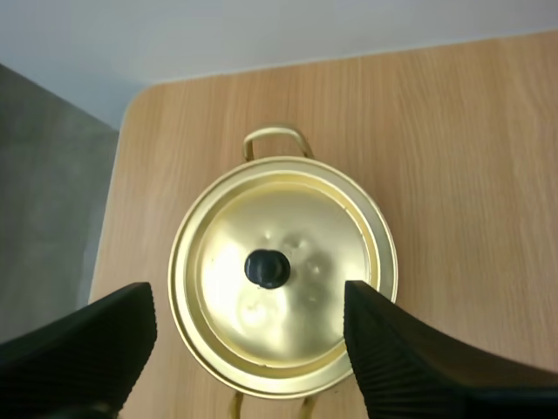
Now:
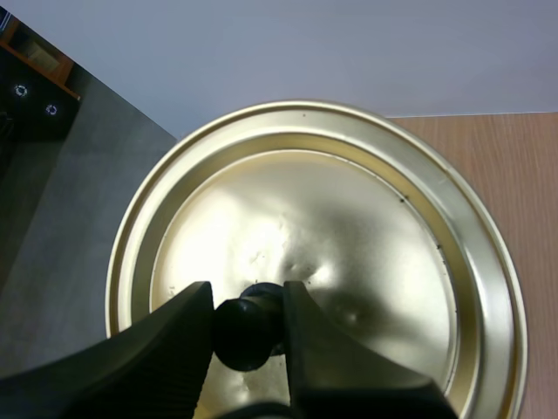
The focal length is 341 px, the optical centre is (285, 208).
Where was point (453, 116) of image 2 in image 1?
[377, 54]
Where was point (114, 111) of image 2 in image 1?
[35, 95]
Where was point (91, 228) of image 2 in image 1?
[26, 227]
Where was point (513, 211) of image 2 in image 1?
[443, 149]
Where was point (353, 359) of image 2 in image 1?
on the gripper
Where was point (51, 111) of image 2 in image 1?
out of view
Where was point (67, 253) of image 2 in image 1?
[1, 258]
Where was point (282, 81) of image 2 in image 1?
[182, 25]
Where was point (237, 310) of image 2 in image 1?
moved
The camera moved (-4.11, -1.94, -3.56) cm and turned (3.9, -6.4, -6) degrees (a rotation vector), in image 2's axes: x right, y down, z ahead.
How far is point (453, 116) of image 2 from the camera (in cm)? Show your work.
In image 1: (377, 54)
Lens distortion: small
Corrected for the turn = (377, 54) rotated by (-3.9, 6.4, 6) degrees = (431, 88)
Disparity in y = 88 - 116 = -28 px
Pixels from centre = 88 - 208 = -120 px
Depth = (focal length · move down - pixels from centre · move ahead) / disparity = (341 · (-1.94) - (-120) · (-3.56)) / (-28) = (-661.54 - 427.2) / (-28) = -1088.74 / (-28) = 38.9 cm
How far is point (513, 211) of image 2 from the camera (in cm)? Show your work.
In image 1: (443, 149)
Lens distortion: small
Corrected for the turn = (443, 149) rotated by (-3.9, 6.4, 6) degrees = (495, 189)
Disparity in y = 189 - 211 = -22 px
Pixels from centre = 189 - 208 = -19 px
Depth = (focal length · move down - pixels from centre · move ahead) / disparity = (341 · (-1.94) - (-19) · (-3.56)) / (-22) = (-661.54 - 67.64) / (-22) = -729.18 / (-22) = 33.1 cm
